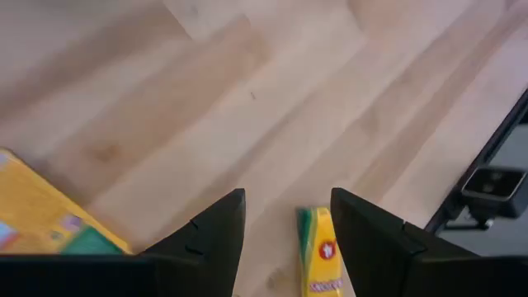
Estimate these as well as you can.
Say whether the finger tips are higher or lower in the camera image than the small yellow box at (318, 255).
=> The finger tips are higher in the camera image.
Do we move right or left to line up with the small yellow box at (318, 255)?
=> Right for the small yellow box at (318, 255).
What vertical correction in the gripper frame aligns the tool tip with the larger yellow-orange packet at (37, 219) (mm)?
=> Move the gripper 36 millimetres down.
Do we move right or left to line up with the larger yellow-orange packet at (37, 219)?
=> Left for the larger yellow-orange packet at (37, 219).
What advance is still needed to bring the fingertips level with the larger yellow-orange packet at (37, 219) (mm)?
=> 36 millimetres or so.
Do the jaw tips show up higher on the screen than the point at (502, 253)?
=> Yes.
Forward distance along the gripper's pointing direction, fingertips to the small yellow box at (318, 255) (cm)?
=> Estimated 7.1 centimetres.
